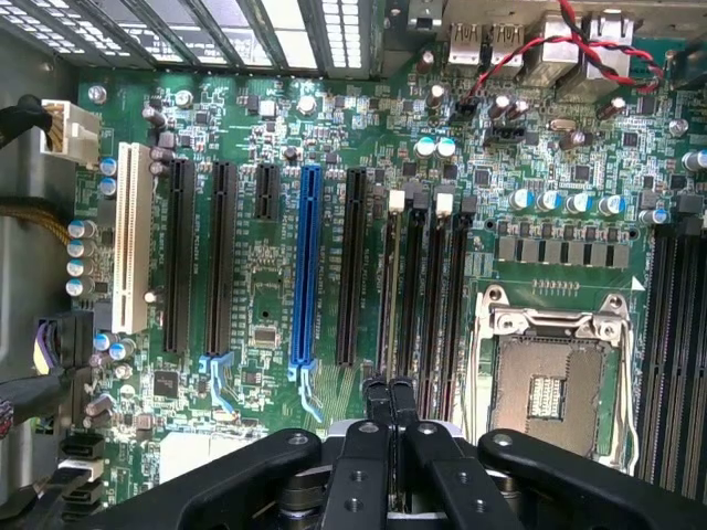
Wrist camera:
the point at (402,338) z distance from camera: 20.4 centimeters
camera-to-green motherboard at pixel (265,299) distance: 20.8 centimeters
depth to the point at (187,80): 20.4 centimeters
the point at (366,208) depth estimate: 20.3 centimeters
